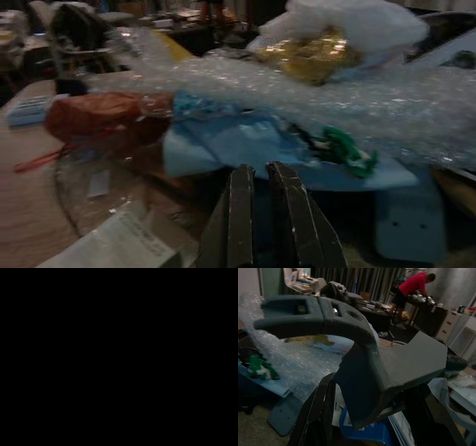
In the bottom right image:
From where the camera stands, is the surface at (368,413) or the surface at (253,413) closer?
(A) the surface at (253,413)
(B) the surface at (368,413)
(B)
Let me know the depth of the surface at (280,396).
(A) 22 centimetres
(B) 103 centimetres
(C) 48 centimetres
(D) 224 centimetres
(A)
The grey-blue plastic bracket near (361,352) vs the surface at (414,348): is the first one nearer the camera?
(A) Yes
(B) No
(A)
